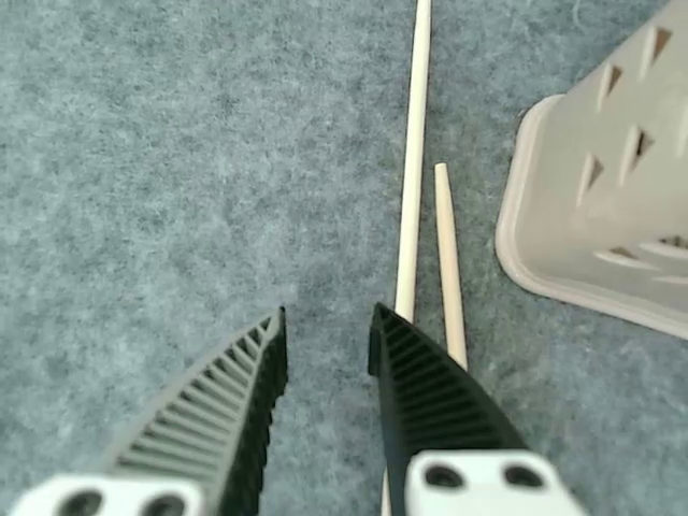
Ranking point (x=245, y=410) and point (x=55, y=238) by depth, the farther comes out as point (x=55, y=238).
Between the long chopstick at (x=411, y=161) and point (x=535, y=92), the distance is 5.8 cm.
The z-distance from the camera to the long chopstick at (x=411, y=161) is 16.8 cm.
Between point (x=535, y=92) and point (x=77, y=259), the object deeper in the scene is point (x=535, y=92).
